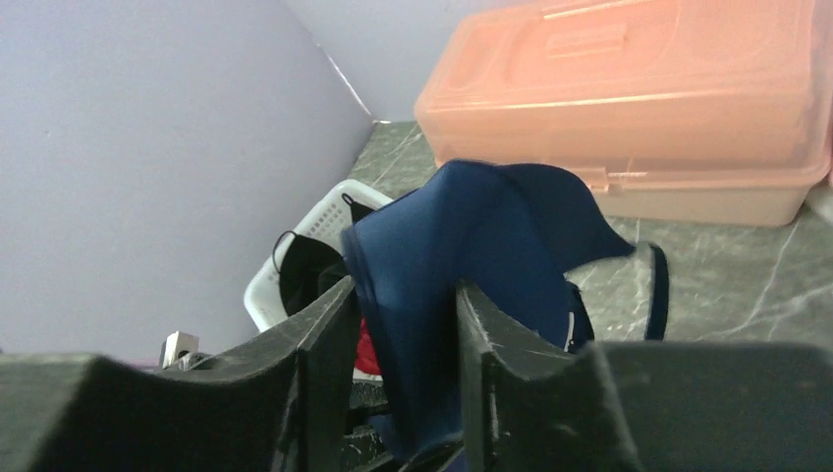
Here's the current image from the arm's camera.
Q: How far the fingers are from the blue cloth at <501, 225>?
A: about 39 mm
